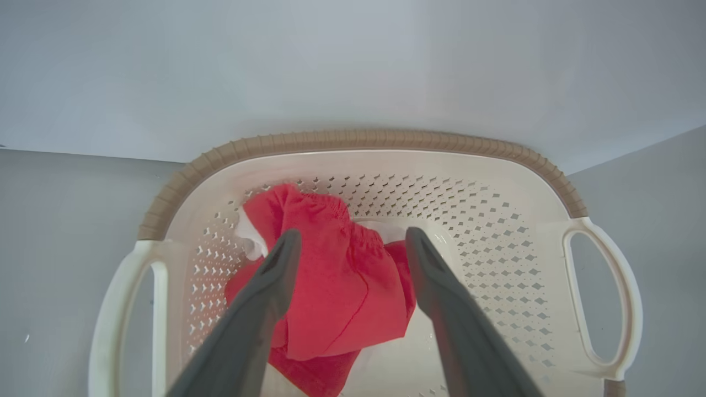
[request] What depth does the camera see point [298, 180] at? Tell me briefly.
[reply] The estimated depth of point [298, 180] from the camera is 20.6 cm.
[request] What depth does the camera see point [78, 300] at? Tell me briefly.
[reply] The estimated depth of point [78, 300] from the camera is 23.3 cm.
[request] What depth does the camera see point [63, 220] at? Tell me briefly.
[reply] The estimated depth of point [63, 220] from the camera is 24.3 cm.
